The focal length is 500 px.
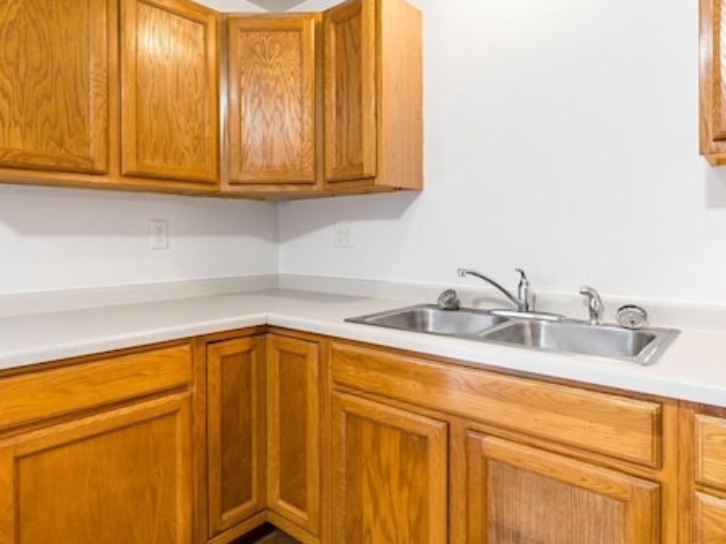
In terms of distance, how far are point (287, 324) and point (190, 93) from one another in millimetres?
969

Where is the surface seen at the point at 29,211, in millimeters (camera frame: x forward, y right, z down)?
(1671, -1208, -219)

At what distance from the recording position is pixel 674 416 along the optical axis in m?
1.10

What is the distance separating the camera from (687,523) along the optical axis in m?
1.10

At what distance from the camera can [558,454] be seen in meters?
1.25

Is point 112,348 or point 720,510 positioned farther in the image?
point 112,348

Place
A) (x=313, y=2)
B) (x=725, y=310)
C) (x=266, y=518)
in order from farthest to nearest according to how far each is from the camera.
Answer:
(x=313, y=2), (x=266, y=518), (x=725, y=310)

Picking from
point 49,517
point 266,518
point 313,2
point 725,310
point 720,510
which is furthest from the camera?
point 313,2

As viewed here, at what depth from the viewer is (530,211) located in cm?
183

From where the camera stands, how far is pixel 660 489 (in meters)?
1.13

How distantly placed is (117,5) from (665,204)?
1.88 m

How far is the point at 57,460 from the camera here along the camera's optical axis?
1.29 m

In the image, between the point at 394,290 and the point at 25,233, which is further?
the point at 394,290

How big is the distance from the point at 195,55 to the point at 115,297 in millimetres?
1011

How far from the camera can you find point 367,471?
159 centimetres

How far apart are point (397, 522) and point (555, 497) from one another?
0.49 meters

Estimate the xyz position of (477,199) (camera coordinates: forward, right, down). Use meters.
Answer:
(1.95, 0.43, -0.28)

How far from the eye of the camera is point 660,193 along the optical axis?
160 centimetres

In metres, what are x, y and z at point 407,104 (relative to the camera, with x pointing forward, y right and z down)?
(1.97, 0.17, -0.67)

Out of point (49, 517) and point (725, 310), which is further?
point (725, 310)

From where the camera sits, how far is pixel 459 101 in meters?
1.97

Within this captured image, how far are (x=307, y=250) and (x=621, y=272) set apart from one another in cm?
139

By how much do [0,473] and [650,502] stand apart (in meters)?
1.48
